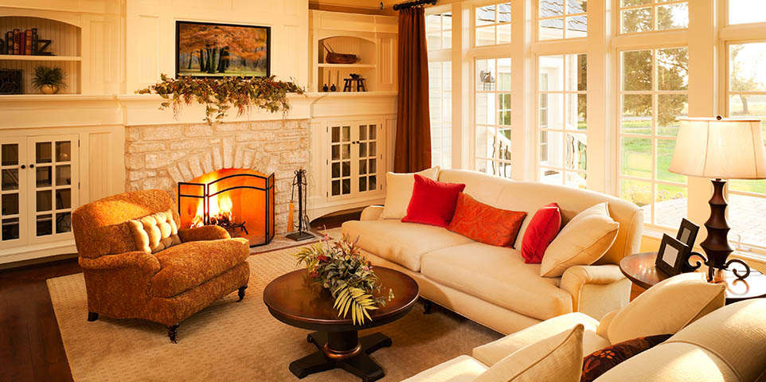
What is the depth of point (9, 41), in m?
5.29
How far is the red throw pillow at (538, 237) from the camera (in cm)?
372.7
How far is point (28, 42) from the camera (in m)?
5.33
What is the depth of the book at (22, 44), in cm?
530.1
